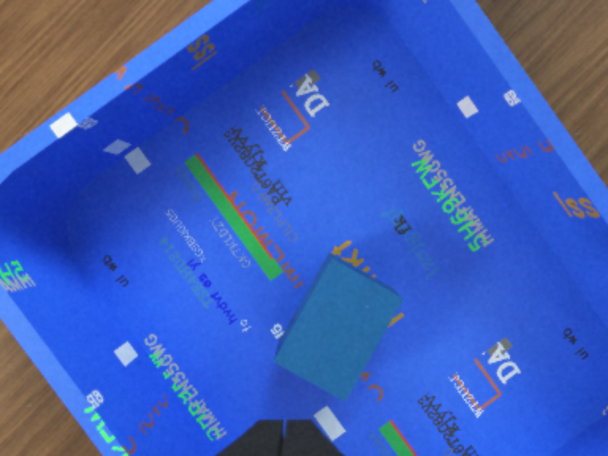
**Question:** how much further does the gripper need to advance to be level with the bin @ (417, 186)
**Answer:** ~11.3 centimetres

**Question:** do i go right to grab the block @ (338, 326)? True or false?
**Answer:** true

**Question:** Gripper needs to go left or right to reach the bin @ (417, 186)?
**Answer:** right

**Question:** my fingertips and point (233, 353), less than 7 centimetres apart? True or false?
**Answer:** false

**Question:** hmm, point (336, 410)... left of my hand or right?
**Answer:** right

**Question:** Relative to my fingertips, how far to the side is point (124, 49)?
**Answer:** left 8.7 centimetres

